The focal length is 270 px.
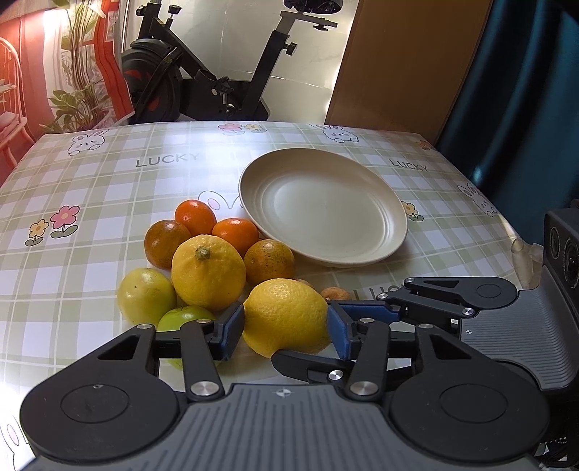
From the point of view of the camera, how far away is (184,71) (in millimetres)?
930

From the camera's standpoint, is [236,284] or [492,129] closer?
[236,284]

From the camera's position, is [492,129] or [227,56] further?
[227,56]

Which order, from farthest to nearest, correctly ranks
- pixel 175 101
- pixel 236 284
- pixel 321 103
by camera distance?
pixel 321 103, pixel 175 101, pixel 236 284

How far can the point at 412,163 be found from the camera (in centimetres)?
45.4

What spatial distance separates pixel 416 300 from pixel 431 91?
627 millimetres

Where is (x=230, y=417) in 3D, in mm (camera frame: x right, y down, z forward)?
(-12, 37, 49)

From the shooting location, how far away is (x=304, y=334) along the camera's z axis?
137mm

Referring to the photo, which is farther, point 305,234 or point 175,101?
point 175,101

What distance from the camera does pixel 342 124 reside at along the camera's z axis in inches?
25.96

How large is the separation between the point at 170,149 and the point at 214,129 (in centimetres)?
9.3

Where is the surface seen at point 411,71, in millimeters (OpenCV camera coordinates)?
(307, -421, 503)

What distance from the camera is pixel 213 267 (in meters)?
0.165

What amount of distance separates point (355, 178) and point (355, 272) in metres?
0.145

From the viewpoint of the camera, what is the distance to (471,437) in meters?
0.036

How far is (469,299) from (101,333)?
0.263 meters

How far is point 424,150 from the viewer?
0.522 m

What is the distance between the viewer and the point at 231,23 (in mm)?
922

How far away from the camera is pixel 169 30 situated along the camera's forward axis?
0.756m

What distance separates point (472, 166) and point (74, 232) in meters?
0.787

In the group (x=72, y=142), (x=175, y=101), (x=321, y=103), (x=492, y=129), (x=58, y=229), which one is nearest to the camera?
(x=58, y=229)

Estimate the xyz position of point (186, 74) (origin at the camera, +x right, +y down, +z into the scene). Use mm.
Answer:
(-423, -730, 938)

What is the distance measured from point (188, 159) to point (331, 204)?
19.7 cm
